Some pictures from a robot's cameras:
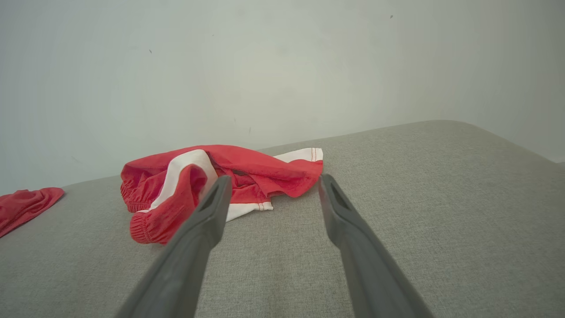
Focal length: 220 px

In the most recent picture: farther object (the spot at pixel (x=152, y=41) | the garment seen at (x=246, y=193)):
The spot at pixel (x=152, y=41).
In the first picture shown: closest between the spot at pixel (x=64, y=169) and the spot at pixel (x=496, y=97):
The spot at pixel (x=496, y=97).
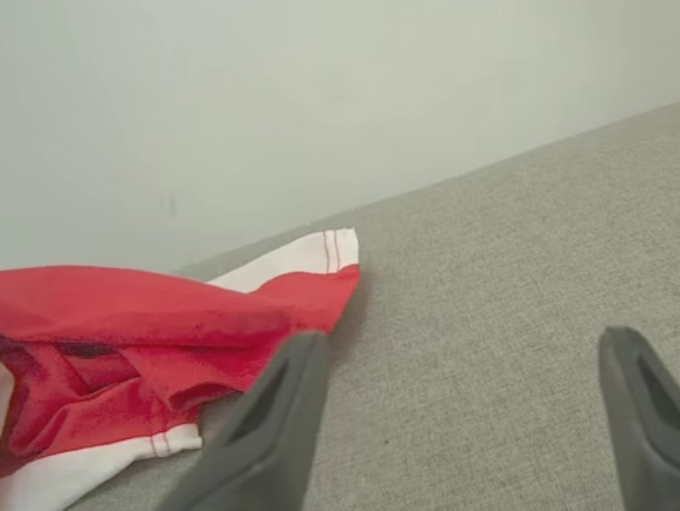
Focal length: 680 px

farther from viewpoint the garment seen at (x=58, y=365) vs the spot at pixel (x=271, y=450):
The garment seen at (x=58, y=365).
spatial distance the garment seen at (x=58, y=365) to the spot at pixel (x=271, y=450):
241 mm.
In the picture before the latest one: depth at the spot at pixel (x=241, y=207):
269 mm.
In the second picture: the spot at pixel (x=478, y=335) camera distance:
283 mm.
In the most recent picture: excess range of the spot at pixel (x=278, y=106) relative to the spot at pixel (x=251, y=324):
331 mm.
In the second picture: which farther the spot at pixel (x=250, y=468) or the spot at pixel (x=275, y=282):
The spot at pixel (x=275, y=282).
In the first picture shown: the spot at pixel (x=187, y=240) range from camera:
75 mm.
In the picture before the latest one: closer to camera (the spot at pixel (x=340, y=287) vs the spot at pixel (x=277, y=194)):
The spot at pixel (x=340, y=287).
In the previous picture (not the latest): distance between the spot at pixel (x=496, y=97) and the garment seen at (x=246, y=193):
718 mm.
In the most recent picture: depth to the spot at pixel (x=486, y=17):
591 mm.
